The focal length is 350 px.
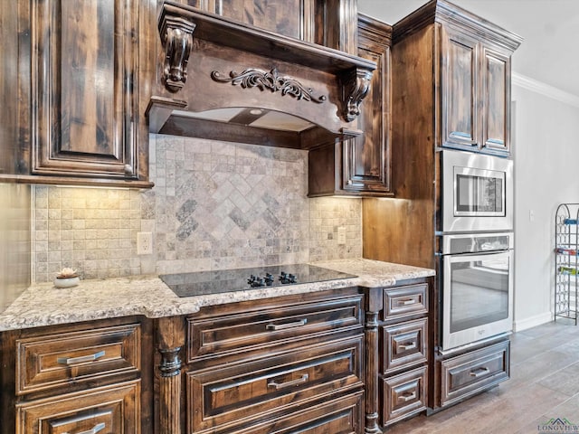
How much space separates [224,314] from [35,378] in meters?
0.71

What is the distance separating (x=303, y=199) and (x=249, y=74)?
1020mm

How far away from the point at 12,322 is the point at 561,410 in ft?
10.2

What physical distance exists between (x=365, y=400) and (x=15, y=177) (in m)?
2.03

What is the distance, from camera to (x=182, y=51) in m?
1.56

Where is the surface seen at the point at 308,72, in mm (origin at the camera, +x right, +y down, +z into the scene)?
(110, -816, 2002)

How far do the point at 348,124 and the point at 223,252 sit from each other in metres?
1.11

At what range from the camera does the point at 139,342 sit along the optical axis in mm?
1433

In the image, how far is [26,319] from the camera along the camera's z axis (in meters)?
1.22

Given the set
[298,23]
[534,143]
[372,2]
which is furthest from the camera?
[534,143]

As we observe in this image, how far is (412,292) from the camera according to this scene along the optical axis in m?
2.19

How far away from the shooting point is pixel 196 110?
1.71 metres

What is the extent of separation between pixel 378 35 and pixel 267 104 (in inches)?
46.4

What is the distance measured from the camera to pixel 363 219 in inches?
111

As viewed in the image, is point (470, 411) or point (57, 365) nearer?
point (57, 365)

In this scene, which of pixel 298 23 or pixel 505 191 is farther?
pixel 505 191

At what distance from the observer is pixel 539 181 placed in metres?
4.22

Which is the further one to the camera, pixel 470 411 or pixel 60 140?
pixel 470 411

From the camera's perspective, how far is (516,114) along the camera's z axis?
156 inches

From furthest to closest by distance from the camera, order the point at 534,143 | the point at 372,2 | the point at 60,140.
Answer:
1. the point at 534,143
2. the point at 372,2
3. the point at 60,140

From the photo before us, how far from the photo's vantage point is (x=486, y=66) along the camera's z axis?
8.32 ft

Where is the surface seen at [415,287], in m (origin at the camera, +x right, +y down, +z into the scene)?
(0.79, 0.44, 2.20)

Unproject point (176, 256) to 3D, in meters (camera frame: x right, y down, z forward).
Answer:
(-0.67, 0.23, 2.10)
